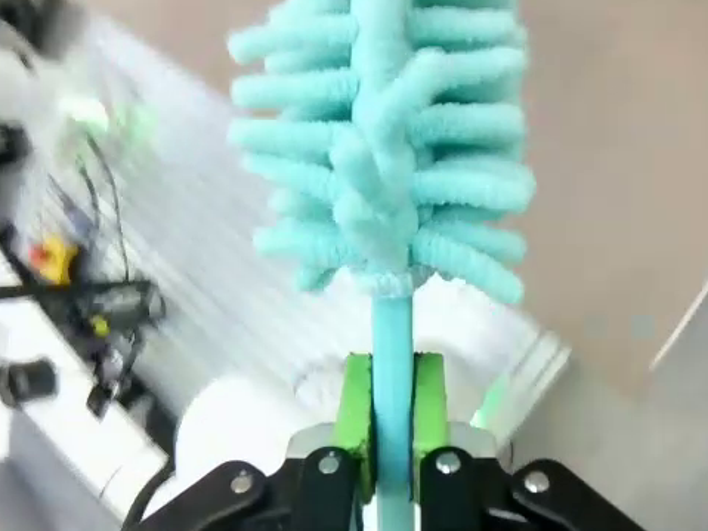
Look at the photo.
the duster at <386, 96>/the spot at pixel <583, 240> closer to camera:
the duster at <386, 96>
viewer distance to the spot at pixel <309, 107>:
11 centimeters
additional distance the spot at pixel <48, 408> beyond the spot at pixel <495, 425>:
21 centimeters
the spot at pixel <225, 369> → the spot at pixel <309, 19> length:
79 centimeters
